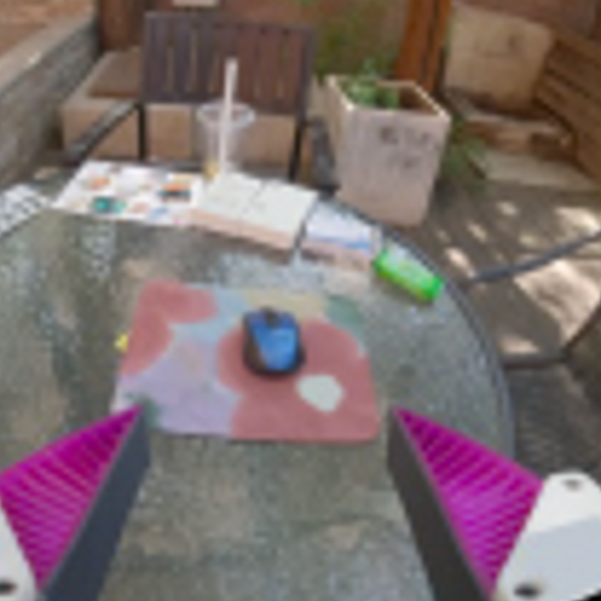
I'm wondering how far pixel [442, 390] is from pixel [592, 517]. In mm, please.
Approximately 450 mm.
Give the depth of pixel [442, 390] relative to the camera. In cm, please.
Close to 52.6 cm.
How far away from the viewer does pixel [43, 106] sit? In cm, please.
Looks like 213.8 cm.
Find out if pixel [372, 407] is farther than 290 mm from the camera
yes
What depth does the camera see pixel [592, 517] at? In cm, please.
The camera is 8.8 cm from pixel [592, 517].
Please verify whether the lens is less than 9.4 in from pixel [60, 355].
no
